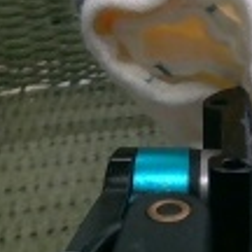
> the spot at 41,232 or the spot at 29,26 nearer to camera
the spot at 41,232
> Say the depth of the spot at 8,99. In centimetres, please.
48.9 cm
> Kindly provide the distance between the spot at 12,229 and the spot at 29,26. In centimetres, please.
19.5 cm
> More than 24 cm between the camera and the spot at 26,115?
yes
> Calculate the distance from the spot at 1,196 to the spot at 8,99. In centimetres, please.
13.3 cm
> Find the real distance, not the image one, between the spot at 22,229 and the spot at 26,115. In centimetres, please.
14.0 cm
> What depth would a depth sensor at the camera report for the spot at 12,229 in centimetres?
35.1 cm
